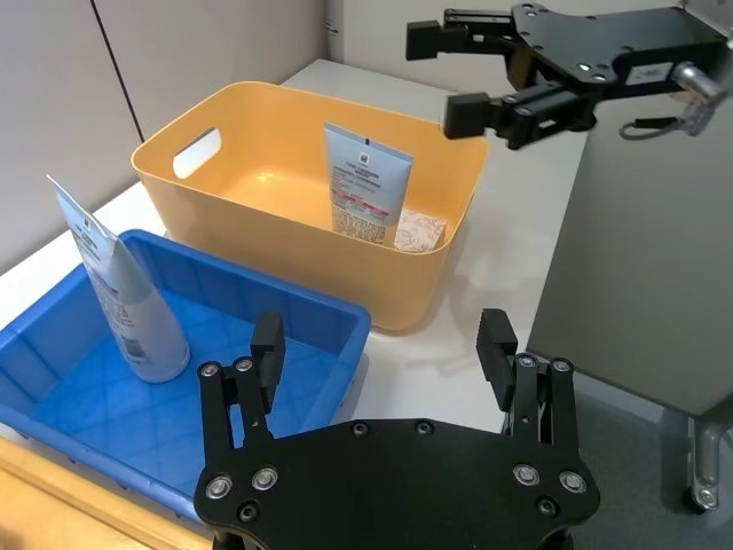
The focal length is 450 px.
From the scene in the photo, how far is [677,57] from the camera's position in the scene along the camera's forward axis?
0.22 metres

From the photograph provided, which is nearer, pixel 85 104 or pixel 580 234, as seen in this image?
pixel 85 104

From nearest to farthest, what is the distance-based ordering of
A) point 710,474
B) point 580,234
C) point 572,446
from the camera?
point 572,446 < point 580,234 < point 710,474

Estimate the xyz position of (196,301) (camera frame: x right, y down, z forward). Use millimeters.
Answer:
(-165, 26, 437)

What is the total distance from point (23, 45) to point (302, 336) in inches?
13.30

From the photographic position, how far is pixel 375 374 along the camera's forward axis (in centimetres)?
39.6

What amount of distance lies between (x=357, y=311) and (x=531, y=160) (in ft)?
1.51

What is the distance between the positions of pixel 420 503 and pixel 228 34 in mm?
669

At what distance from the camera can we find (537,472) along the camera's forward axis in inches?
4.34

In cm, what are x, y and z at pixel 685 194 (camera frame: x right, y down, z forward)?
(55.5, -14.1, 77.4)

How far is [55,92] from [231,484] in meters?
0.45

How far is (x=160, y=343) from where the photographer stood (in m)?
0.34

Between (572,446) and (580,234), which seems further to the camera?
(580,234)

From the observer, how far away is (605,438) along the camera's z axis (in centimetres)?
116.9

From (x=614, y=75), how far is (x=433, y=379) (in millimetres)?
274

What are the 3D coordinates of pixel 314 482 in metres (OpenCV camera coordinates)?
(-0.013, 0.050, 0.109)

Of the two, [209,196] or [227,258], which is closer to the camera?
[209,196]

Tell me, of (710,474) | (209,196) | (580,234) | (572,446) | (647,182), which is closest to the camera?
(572,446)

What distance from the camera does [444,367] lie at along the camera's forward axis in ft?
1.34

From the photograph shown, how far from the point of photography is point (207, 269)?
1.281 ft

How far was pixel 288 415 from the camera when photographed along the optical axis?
35.6 cm

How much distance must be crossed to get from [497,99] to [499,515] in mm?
169

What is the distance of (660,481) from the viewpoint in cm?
110.2
